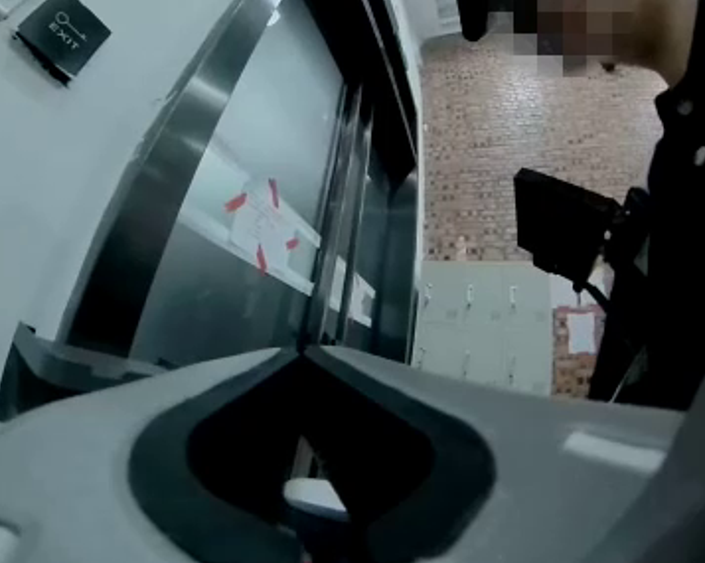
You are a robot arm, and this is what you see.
- Is the surface at (153, 147) more distant from the camera than 0.1 metres? True or false?
- True.
- Let me check the distance from the surface at (293, 111) to the surface at (139, 170). Answer in metres.
- roughly 0.880 metres
- Is the surface at (411, 214) farther from the camera than the surface at (83, 46), or is it the other way around?
- The surface at (411, 214) sits farther back.
- What is the distance between the camera and the surface at (293, 111) (metres)?
- Roughly 0.982 metres from the viewpoint.
- Where along the depth axis is the surface at (139, 170), counting from the camera (metres)?
- It's about 0.272 metres away.
- I'm wondering how far the surface at (411, 214) is from the surface at (469, 103). Answer in metres.
- roughly 2.005 metres
